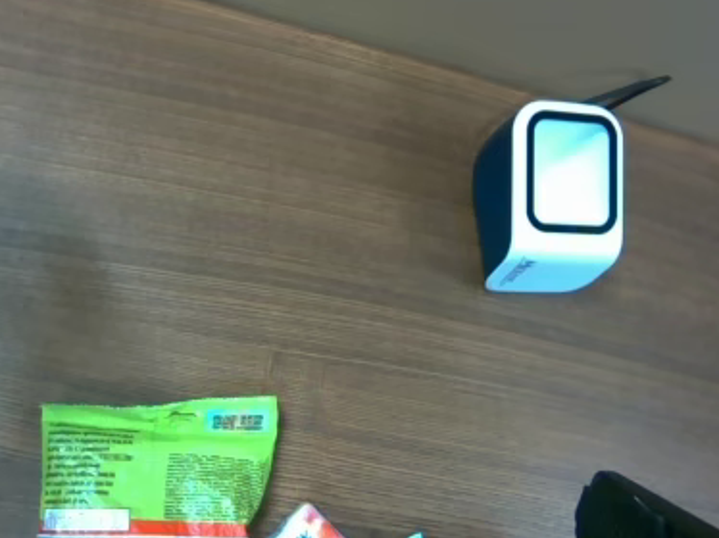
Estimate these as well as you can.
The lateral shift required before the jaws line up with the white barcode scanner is 19.2 cm right.
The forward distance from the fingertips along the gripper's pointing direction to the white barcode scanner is 35.2 cm.
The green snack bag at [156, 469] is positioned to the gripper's left.
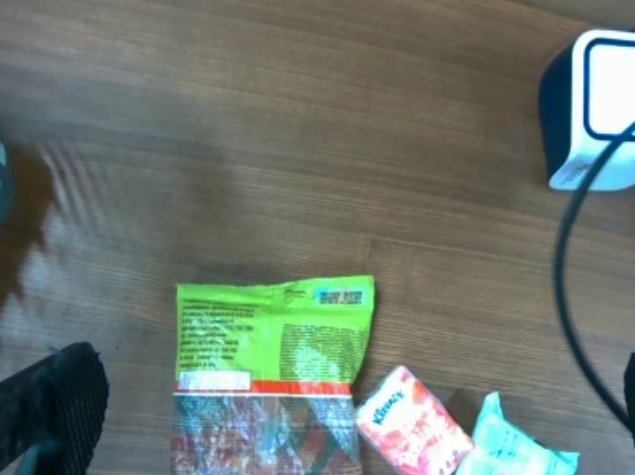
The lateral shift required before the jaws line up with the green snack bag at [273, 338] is 6.6 cm left.
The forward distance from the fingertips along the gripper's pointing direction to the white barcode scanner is 35.6 cm.
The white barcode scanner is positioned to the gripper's right.
